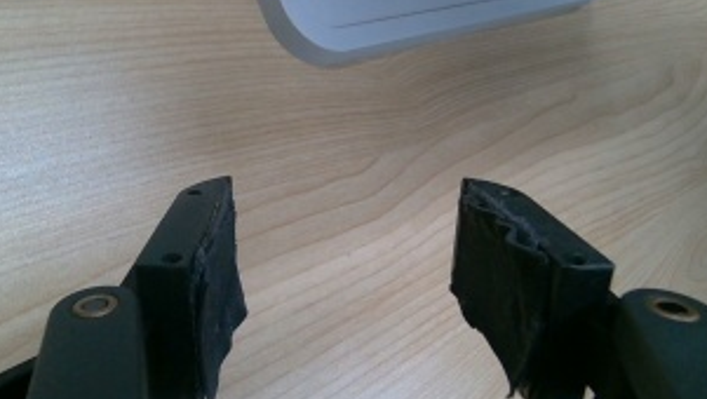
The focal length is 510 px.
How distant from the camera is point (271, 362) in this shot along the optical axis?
0.160m

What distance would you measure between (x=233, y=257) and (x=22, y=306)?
0.066 m

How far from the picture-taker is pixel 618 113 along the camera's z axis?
32.7 cm

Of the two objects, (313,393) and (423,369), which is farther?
(423,369)

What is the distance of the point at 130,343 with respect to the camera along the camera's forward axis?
0.061m

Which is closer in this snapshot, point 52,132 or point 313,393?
point 52,132

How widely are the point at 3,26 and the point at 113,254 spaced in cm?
6.9

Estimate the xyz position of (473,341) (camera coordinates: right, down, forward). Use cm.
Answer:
(4.9, 5.9, 21.7)

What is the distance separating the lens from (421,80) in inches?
8.98

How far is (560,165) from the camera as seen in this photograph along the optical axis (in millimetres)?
280

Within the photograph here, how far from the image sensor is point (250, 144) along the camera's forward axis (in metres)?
0.171

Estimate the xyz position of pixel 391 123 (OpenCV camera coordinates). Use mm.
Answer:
(15, -31, 212)

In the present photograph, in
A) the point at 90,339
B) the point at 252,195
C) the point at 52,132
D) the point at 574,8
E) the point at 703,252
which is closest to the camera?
the point at 90,339

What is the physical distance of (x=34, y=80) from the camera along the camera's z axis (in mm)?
132

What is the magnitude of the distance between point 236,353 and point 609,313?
0.362 ft

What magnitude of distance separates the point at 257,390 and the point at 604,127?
0.842ft

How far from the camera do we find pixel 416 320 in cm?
20.1

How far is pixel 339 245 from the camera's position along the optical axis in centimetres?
18.5

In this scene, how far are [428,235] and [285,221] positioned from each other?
67 mm

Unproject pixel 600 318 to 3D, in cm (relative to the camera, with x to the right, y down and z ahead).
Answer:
(3.6, 1.8, 7.9)

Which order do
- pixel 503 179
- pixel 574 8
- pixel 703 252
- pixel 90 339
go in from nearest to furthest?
pixel 90 339
pixel 503 179
pixel 574 8
pixel 703 252

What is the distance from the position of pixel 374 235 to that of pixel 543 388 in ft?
0.379

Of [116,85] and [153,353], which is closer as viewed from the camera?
[153,353]
